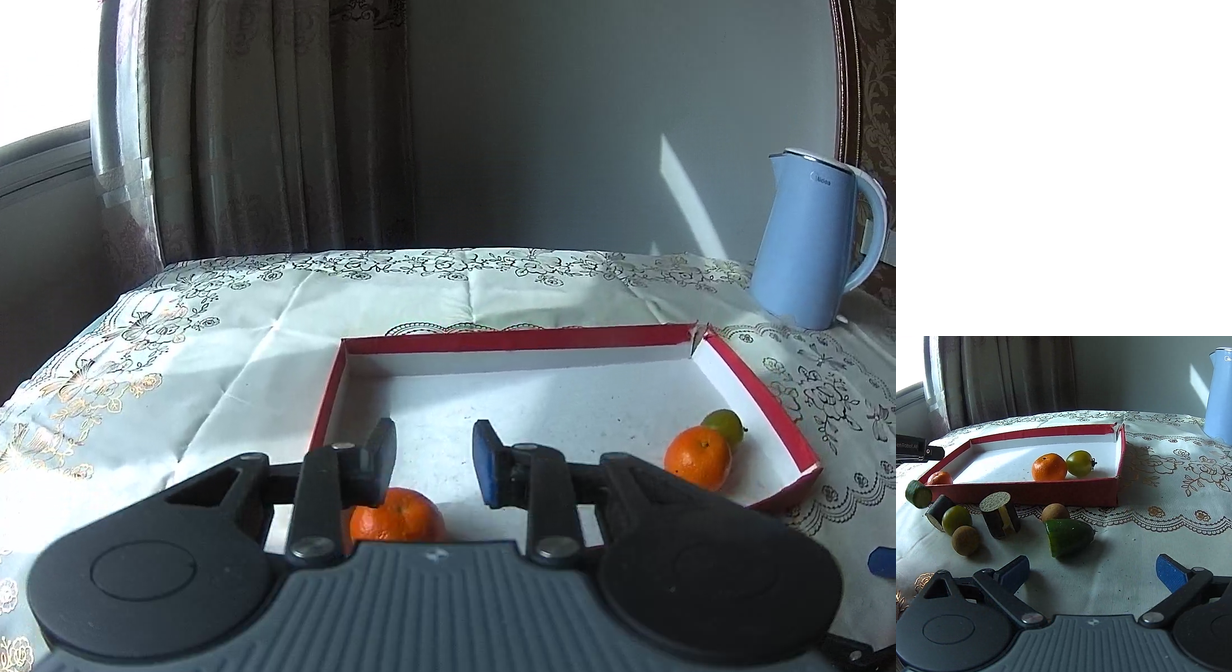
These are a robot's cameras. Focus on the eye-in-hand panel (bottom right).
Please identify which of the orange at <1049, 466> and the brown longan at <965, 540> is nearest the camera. The brown longan, it seems.
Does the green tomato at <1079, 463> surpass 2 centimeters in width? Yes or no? yes
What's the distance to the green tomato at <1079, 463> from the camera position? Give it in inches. Estimated at 9.8 inches.
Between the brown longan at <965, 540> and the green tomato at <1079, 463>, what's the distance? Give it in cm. They're about 15.8 centimeters apart.
